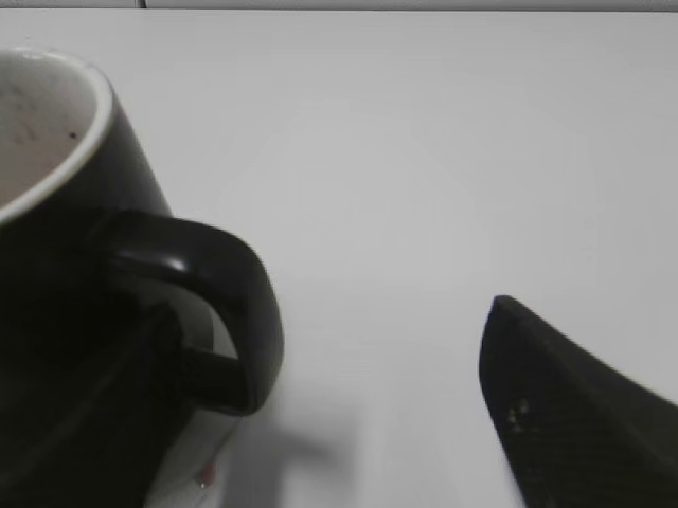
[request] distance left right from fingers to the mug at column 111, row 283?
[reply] I'd say 4.4 centimeters left.
